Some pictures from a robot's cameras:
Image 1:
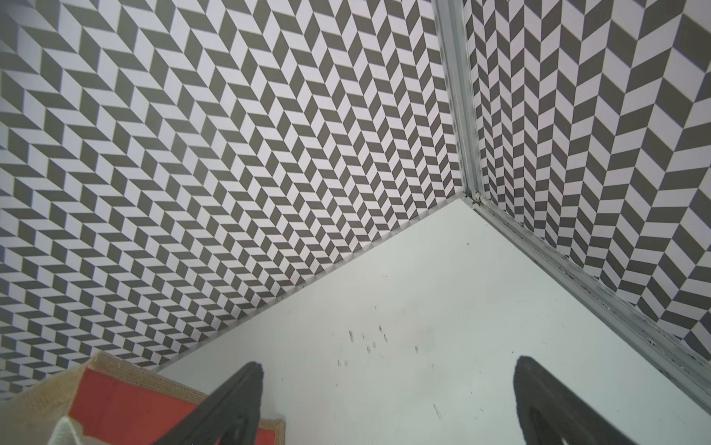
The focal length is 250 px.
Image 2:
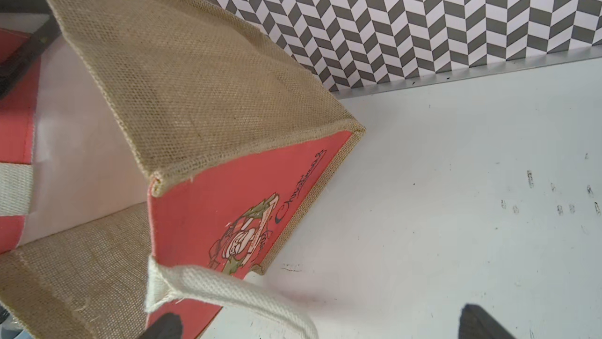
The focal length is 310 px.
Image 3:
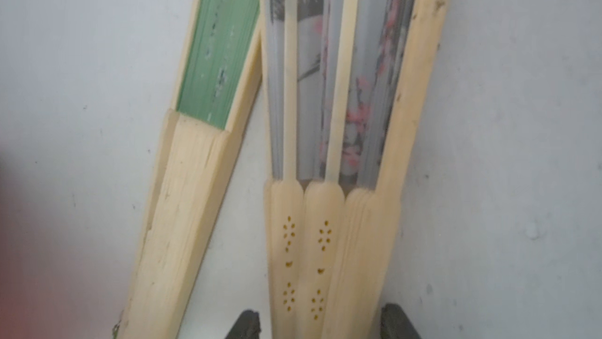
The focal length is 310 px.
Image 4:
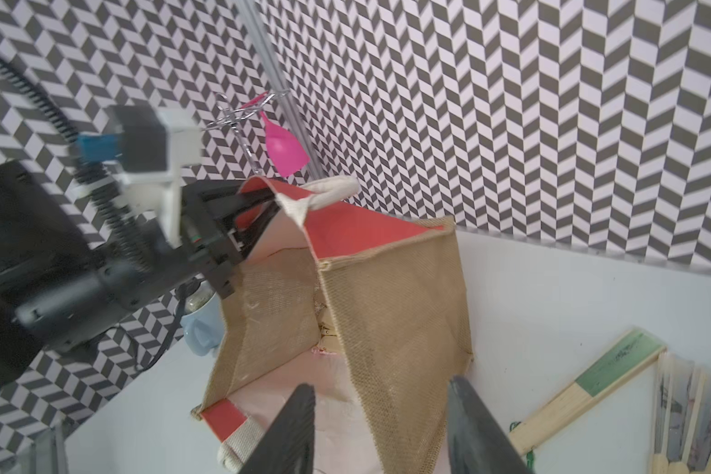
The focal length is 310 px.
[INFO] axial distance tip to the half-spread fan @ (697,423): 12.2 cm.
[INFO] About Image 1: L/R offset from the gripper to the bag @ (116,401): Left 19.9 cm.
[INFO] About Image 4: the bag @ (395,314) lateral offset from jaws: Right 3.3 cm.
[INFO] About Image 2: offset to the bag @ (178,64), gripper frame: Left 6.7 cm, up 4.5 cm, forward 11.6 cm.
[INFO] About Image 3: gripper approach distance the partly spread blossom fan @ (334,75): 2.5 cm.
